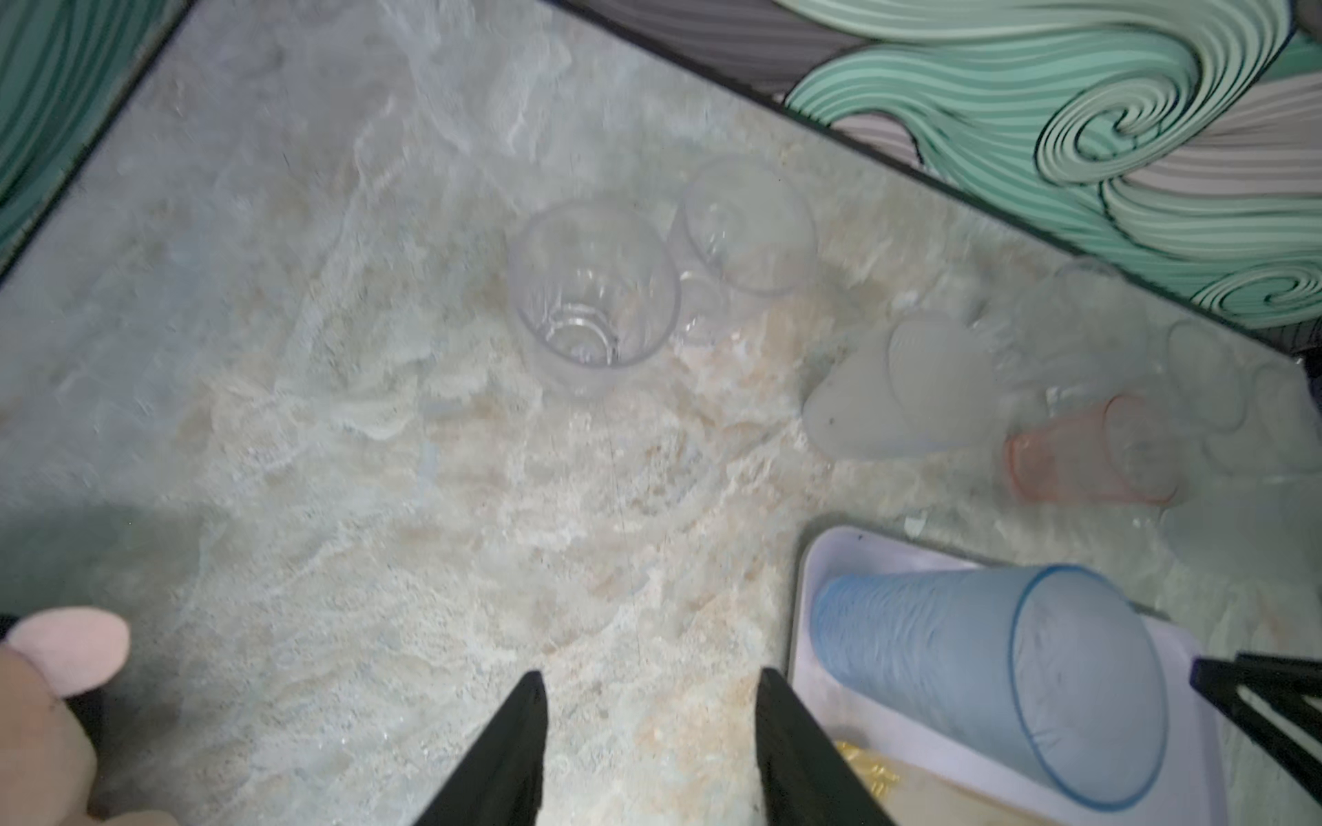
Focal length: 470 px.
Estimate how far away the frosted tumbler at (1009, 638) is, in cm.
18.8
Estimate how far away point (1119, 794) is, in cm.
17.9
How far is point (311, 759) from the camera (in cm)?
22.3
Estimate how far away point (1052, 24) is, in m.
0.362
